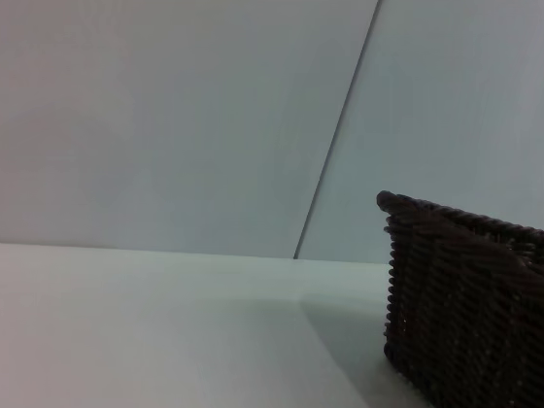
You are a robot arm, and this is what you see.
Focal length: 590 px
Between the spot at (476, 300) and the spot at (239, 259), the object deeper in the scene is the spot at (239, 259).
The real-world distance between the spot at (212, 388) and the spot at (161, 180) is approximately 18.1 centimeters.
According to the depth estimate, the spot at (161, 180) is 45.8 centimeters from the camera.
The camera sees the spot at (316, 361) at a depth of 39.7 centimeters.
